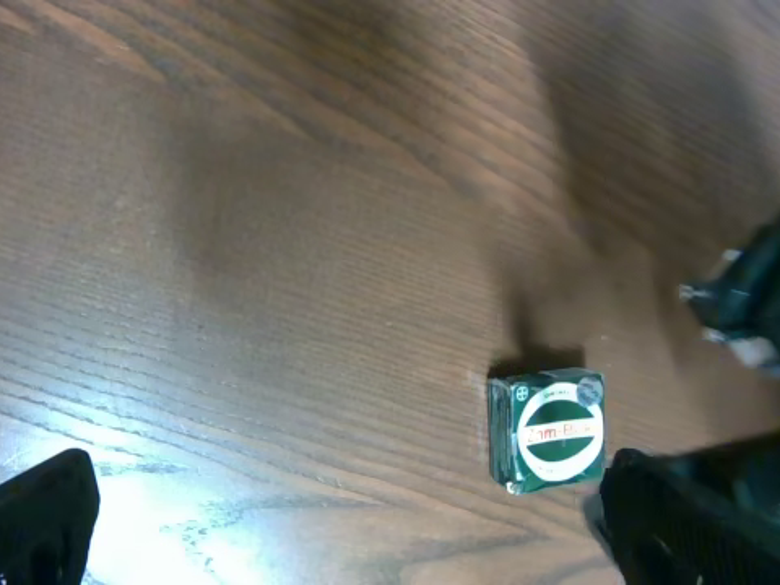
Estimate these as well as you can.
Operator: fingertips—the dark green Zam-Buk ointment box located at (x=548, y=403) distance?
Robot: 8.9 inches
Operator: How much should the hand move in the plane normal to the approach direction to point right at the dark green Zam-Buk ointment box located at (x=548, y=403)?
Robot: 4.4 inches right; 4.3 inches down
